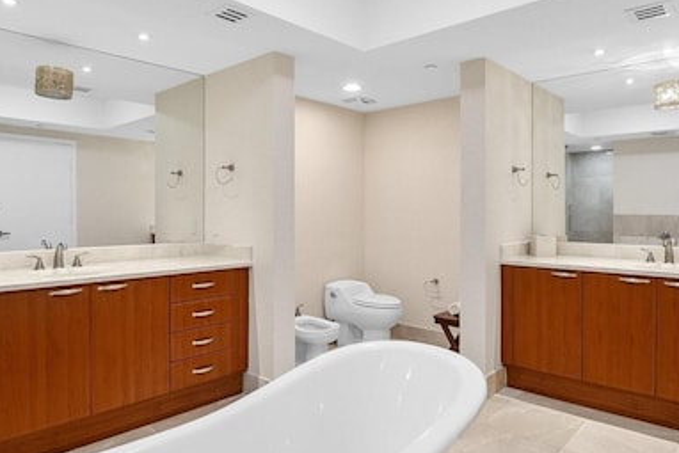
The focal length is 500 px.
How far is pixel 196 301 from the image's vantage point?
9.79 feet

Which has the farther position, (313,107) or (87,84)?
(313,107)

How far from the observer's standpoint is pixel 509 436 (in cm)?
271

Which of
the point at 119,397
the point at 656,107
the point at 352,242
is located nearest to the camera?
the point at 119,397

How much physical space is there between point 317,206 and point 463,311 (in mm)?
1684

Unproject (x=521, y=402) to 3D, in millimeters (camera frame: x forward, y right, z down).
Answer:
(3173, 1148, 1106)

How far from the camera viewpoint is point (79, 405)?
2470 mm

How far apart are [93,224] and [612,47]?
3.34 metres

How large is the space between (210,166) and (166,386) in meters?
1.55

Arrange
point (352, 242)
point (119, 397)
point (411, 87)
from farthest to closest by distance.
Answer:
1. point (352, 242)
2. point (411, 87)
3. point (119, 397)

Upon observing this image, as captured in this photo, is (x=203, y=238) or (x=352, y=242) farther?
(x=352, y=242)

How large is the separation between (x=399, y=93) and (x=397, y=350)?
8.53 ft

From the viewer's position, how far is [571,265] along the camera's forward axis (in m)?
3.08

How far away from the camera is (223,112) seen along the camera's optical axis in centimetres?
349

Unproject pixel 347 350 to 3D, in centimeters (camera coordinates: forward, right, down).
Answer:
(212, 3, 52)

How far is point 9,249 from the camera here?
2742 millimetres

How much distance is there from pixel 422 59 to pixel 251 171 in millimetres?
1348

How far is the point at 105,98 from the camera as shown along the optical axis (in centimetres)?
316

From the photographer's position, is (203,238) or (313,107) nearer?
(203,238)

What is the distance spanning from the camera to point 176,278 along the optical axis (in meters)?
2.88

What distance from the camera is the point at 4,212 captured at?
8.96ft

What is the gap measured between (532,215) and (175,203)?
8.59 ft

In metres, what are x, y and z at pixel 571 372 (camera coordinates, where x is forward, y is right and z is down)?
(3.10, 1.43, 0.90)
